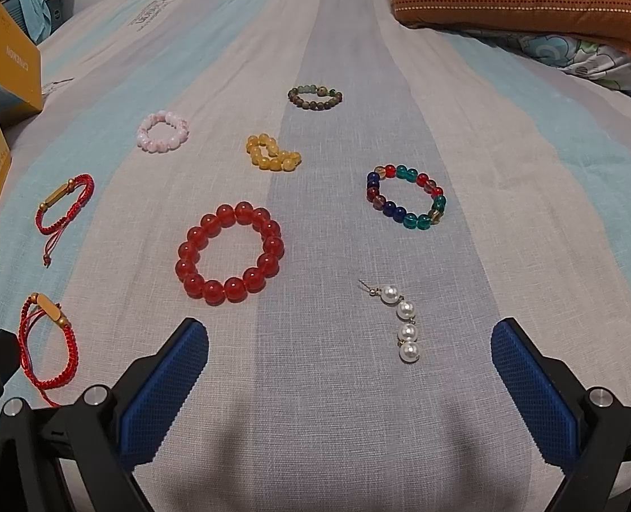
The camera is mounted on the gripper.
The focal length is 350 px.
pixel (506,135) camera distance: 33 cm
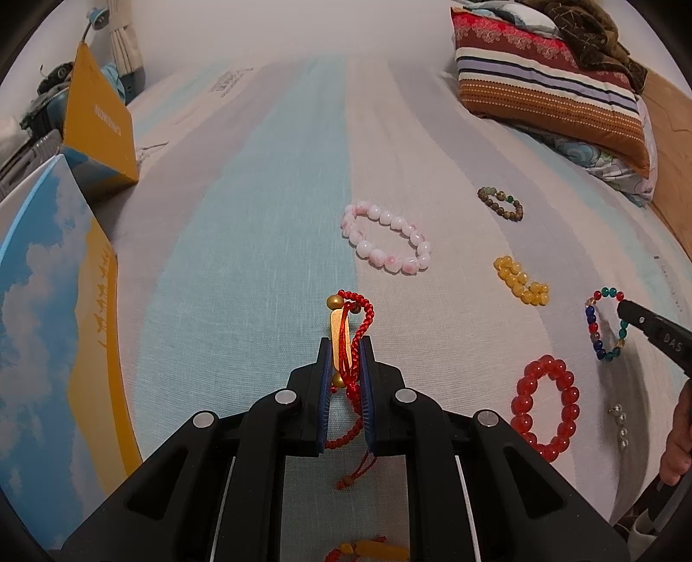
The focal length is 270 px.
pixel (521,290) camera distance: 18 cm
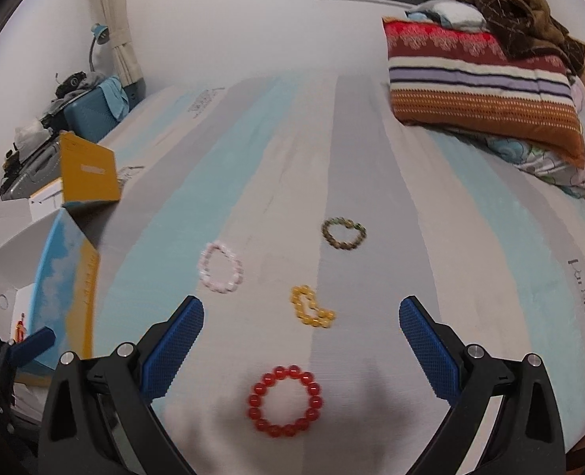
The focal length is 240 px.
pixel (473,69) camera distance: 42 cm
